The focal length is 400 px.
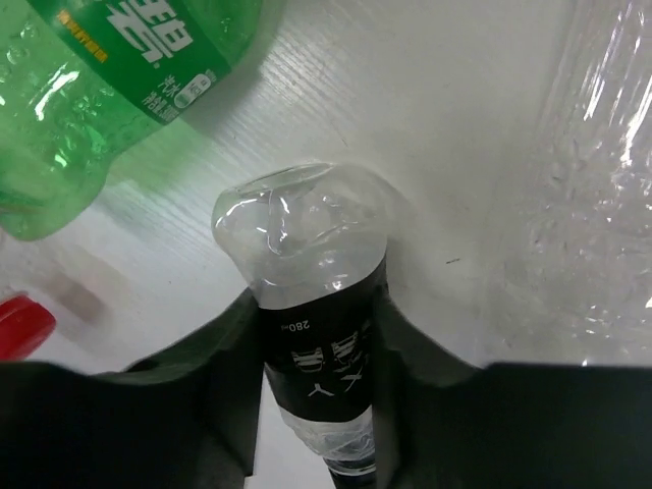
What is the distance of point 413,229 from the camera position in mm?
170

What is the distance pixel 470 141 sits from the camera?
158 millimetres

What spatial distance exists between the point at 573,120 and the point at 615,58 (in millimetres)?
25

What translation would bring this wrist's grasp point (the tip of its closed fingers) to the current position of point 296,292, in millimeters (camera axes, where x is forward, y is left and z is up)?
(-20, 6, 3)

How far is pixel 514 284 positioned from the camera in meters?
0.174

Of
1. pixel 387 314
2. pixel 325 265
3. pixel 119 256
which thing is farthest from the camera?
pixel 119 256

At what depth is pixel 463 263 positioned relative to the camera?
0.567 ft

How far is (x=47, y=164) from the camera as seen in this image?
0.123 metres

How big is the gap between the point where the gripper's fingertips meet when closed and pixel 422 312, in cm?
5.7

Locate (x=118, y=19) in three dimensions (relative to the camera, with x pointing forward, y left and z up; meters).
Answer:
(0.105, 0.057, 0.059)

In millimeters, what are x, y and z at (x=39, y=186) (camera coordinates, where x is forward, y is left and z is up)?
(127, 95, 18)

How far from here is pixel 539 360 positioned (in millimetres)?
183

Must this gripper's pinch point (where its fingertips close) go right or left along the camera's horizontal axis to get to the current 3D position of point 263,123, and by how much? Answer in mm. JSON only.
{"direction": "left", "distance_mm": 23}

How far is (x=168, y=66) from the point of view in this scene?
0.389ft

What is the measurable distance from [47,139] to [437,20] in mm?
137

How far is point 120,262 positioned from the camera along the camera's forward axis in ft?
0.605

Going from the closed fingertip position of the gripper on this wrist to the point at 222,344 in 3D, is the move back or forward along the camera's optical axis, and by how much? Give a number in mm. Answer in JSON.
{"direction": "back", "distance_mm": 62}

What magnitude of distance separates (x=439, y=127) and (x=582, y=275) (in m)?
0.089

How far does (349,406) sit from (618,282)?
127 mm

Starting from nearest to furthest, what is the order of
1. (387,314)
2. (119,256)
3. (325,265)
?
(387,314)
(325,265)
(119,256)

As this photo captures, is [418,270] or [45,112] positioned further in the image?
[418,270]

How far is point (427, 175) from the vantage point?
16.3cm

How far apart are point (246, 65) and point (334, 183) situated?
0.190ft

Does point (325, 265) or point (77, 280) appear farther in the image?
point (77, 280)

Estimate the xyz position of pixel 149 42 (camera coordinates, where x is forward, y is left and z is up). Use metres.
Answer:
(0.111, 0.052, 0.056)

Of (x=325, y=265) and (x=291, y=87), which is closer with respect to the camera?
(x=325, y=265)

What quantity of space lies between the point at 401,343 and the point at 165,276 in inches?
5.29
